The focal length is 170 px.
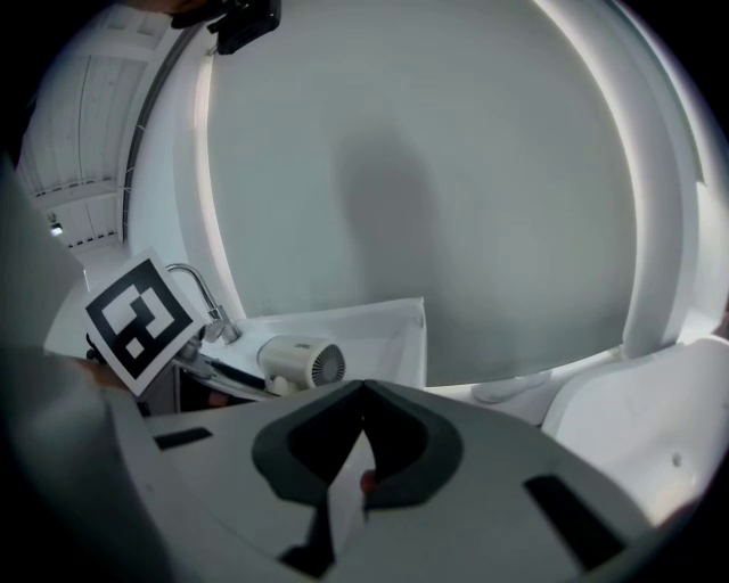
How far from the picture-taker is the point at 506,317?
1.223ft

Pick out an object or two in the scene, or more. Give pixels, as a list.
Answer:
- dryer [299, 362]

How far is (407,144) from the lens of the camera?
1.013 ft

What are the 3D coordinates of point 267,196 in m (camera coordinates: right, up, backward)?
(-0.306, 0.294, -0.449)

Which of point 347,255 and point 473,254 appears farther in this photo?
point 347,255

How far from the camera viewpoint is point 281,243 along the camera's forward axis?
487 millimetres

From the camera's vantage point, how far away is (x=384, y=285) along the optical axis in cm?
43.9

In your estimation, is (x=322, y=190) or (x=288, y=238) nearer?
(x=322, y=190)

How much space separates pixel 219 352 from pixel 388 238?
0.553 m

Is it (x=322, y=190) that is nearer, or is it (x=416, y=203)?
(x=416, y=203)

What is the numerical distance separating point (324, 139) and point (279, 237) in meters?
0.305

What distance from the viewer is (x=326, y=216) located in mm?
421

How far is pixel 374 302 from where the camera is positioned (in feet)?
1.516

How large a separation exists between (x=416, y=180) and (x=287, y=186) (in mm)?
350

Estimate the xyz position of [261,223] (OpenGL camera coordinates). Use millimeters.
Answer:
(-340, 220, -487)

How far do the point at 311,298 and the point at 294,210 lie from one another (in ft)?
0.880

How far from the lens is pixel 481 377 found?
0.450 metres

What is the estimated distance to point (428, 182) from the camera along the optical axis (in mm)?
329
